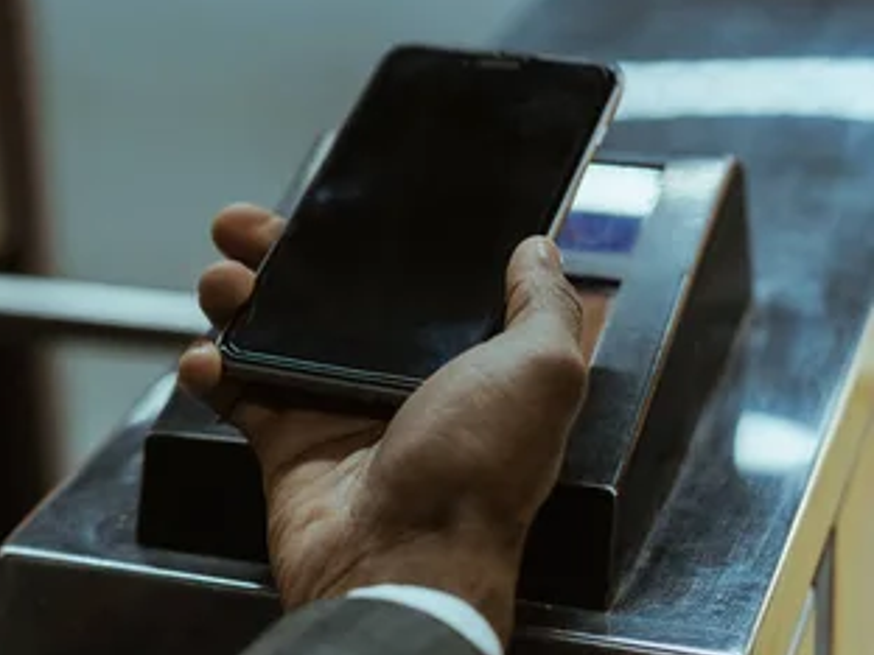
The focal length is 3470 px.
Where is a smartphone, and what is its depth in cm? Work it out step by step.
Position in the image: (418, 222)
Edge pixels: (273, 384), (561, 60)
Size in the image = √((561 − 273)² + (384 − 60)²) = 433 px
True size ≈ 14.2 cm
Distance = focal length × true size ÷ size in the image = 3470 × 14.2 ÷ 433 = 113.8 cm
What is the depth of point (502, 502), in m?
1.040
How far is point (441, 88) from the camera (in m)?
1.189
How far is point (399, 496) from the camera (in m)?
1.045
